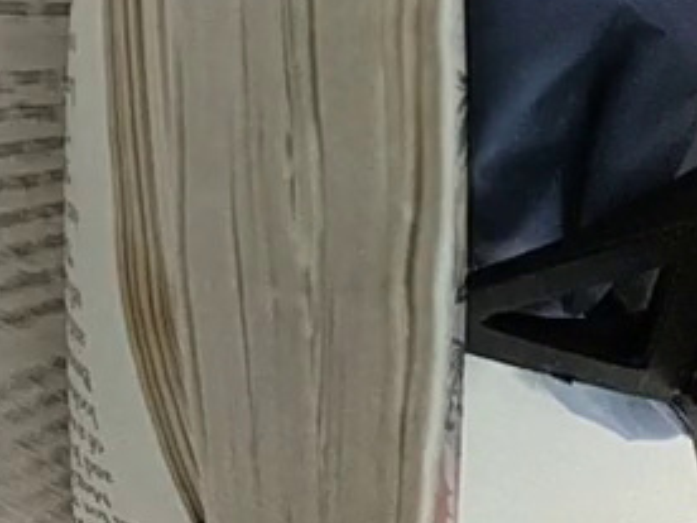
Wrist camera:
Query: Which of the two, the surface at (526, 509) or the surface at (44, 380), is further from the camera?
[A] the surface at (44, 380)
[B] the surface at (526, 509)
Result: [B] the surface at (526, 509)
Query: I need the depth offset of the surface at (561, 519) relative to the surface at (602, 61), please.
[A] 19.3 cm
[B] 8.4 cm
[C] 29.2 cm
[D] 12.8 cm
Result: [D] 12.8 cm
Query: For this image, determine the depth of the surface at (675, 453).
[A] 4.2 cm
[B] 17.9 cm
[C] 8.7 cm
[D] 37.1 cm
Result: [D] 37.1 cm
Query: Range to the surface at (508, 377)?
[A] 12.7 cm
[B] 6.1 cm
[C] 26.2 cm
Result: [C] 26.2 cm
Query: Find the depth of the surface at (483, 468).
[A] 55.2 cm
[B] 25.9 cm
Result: [B] 25.9 cm
